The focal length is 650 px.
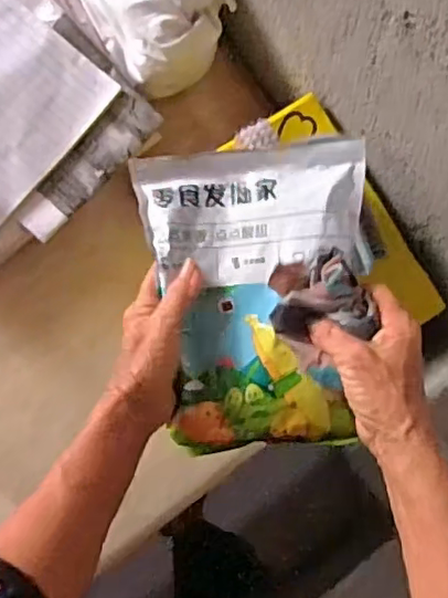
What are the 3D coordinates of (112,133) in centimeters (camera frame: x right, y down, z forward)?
(-11.0, -16.4, 64.3)

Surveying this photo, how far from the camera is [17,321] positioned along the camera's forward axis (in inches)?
25.91

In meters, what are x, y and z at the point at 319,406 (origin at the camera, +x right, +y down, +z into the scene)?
(0.069, 0.077, 0.464)

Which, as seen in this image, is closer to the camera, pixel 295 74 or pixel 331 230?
pixel 331 230

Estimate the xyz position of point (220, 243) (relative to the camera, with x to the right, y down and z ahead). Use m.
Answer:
(-0.002, -0.042, 0.484)

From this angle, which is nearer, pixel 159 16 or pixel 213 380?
pixel 213 380

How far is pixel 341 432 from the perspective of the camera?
0.474 metres

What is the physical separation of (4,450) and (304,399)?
35.3cm

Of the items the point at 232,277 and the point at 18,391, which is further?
the point at 18,391

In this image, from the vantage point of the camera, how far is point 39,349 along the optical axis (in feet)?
2.190

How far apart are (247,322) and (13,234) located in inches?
11.22

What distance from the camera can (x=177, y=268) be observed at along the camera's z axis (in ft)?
1.560

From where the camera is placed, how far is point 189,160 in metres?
0.493

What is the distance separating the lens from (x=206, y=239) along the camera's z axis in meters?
0.484

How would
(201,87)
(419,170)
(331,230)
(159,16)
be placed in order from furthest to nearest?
(201,87), (159,16), (419,170), (331,230)

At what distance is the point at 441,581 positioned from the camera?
0.370 m

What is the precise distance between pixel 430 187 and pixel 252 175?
17.3 cm

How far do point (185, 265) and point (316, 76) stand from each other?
266 mm

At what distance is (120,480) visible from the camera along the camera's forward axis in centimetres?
42.5

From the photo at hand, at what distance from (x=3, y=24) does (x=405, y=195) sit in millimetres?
424

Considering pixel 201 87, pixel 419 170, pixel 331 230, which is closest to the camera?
pixel 331 230

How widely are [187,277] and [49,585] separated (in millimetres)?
213

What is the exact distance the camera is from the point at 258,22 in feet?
2.135
